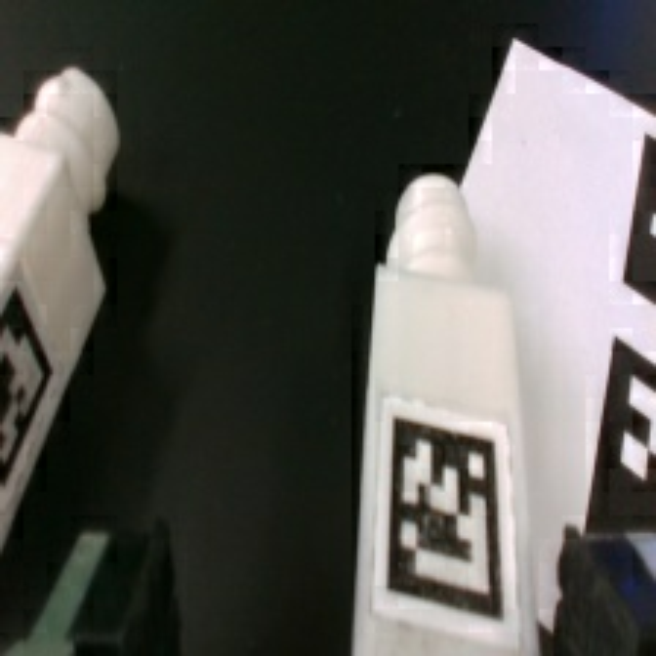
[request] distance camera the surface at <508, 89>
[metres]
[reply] The surface at <508, 89> sits about 0.181 metres away.
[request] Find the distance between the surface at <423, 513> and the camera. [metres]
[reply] About 0.085 metres.
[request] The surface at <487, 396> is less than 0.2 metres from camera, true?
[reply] yes
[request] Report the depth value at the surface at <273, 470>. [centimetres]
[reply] 12.1 centimetres or so.
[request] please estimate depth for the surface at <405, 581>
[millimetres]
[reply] Roughly 80 millimetres from the viewpoint.
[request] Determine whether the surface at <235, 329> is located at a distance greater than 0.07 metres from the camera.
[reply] yes
